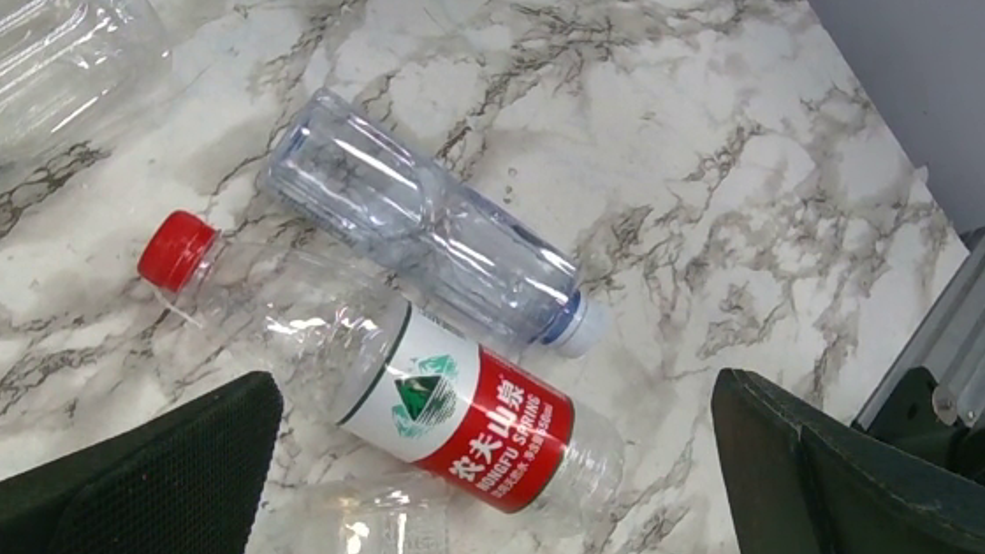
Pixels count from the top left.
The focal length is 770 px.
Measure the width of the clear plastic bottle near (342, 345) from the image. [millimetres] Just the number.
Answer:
57
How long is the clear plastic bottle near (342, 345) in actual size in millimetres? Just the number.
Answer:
226
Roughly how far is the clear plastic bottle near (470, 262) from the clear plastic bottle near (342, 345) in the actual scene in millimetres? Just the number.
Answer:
76
